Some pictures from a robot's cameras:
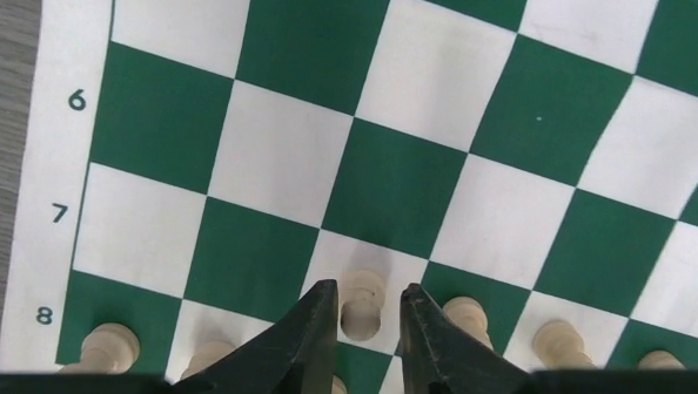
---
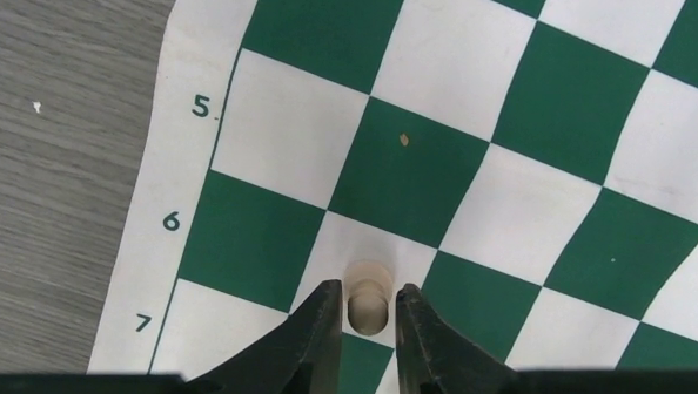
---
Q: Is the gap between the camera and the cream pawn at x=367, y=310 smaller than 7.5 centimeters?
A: no
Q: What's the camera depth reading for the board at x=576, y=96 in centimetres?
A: 14.7 centimeters
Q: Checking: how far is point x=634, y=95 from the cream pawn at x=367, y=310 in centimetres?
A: 10.0 centimeters
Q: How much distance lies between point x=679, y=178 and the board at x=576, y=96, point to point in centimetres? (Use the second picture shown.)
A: 4.2 centimeters
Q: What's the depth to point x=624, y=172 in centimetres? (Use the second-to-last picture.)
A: 15.6 centimeters
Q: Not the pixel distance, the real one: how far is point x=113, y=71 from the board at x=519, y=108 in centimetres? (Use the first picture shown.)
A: 12.1 centimeters
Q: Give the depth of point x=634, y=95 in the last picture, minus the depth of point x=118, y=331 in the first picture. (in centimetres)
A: -2.4 centimeters
